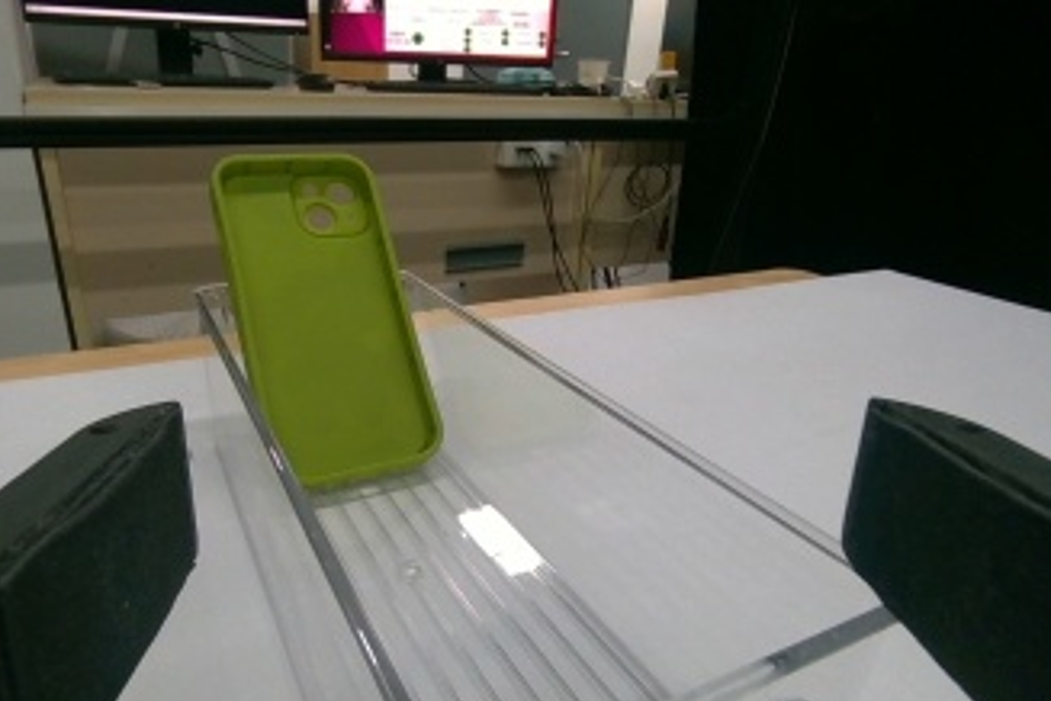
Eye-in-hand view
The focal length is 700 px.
Q1. Tell me the width of the green phone case in the real world. Report lengths in centimeters. Reply in plain English.
A1. The true width of the green phone case is 7.7 centimetres.

Q2. What's the distance from my viewpoint to the green phone case, in centimeters? Reply in plain English.
A2. From where the picture was taken, the green phone case is about 30.9 centimetres away.

